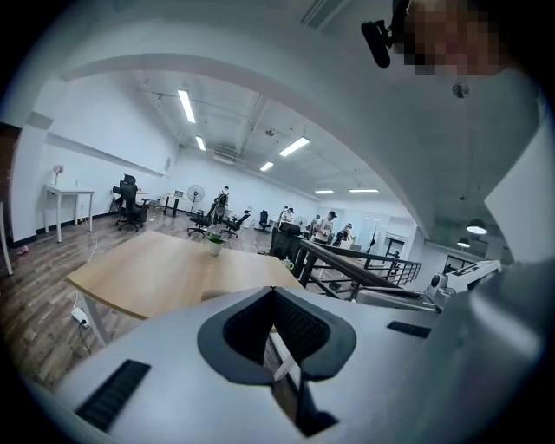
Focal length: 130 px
| Euclidean distance the point at <253, 156> to the table seen at <157, 269> | 20 ft |
| farther one between the point at <327, 142> and the table seen at <157, 269> | the point at <327, 142> |
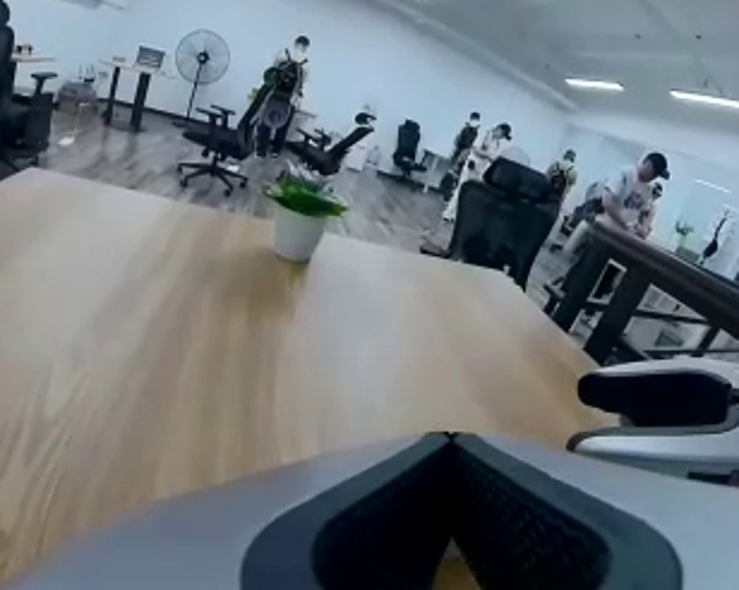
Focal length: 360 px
| Euclidean distance the small potted plant seen at <305, 219> to the point at <226, 116> | 10 ft |
| farther one between the point at <349, 159> and the small potted plant seen at <305, 219> | the point at <349, 159> |
